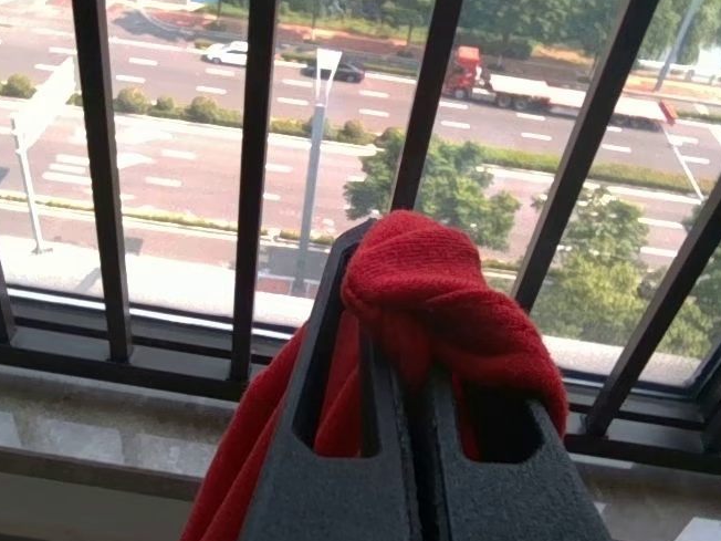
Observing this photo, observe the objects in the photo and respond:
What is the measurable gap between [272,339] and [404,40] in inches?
13.77

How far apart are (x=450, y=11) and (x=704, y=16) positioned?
20.5 centimetres

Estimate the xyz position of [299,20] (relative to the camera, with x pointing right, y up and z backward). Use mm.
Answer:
(-50, 203, -584)

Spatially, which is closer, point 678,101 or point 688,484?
point 678,101

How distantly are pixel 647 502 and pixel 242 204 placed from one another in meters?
0.561

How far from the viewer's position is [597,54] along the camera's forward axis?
0.598m

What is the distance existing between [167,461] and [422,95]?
1.489ft

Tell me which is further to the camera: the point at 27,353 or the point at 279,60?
the point at 27,353

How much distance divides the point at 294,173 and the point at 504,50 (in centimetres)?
21.7

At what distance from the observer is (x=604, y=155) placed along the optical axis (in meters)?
0.651

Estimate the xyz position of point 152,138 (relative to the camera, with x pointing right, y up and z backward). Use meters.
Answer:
(-0.196, 0.124, -0.670)

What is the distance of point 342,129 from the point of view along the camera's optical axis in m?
0.649

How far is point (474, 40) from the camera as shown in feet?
1.950

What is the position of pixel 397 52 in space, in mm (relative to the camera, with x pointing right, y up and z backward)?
(30, 181, -600)

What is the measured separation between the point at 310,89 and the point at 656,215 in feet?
1.128

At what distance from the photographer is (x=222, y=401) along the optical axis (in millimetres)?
794

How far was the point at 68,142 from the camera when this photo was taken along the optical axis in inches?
26.71

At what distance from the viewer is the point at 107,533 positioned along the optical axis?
810 millimetres

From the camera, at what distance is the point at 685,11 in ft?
1.897

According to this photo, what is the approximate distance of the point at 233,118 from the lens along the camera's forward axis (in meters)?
0.654
